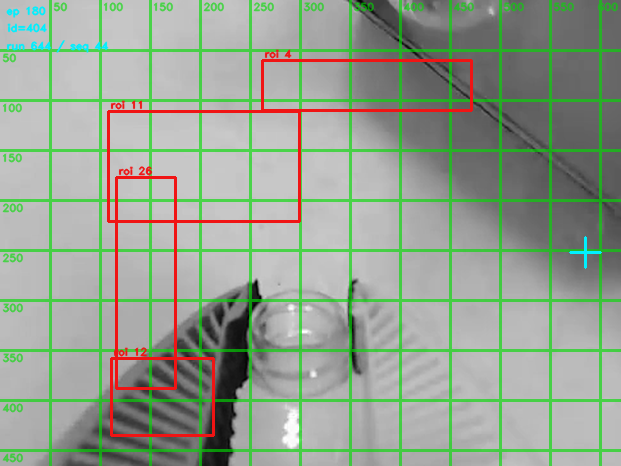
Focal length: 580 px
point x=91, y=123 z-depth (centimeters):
25
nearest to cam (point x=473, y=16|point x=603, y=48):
point x=473, y=16
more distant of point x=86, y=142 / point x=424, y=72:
point x=86, y=142
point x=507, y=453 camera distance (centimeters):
9
